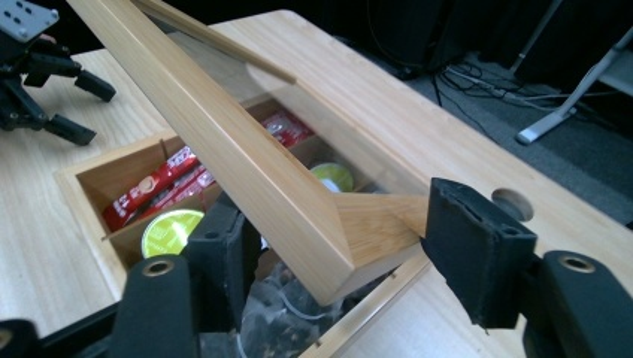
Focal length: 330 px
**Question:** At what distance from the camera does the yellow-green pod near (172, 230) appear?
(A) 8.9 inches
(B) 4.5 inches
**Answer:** (A) 8.9 inches

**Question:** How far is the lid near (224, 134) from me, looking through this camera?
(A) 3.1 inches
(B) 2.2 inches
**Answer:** (A) 3.1 inches

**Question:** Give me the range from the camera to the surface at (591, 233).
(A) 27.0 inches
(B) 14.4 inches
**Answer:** (B) 14.4 inches

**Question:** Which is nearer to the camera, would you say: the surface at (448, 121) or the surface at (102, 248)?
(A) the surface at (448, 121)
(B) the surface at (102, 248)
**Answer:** (B) the surface at (102, 248)

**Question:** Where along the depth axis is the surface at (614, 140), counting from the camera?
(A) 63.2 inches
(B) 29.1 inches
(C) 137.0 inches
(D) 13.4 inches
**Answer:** (A) 63.2 inches

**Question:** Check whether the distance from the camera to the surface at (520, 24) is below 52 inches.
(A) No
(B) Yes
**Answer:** (A) No

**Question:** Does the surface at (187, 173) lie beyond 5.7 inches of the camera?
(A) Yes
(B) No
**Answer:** (A) Yes

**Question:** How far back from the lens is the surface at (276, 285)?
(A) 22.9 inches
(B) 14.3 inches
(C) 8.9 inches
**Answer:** (C) 8.9 inches

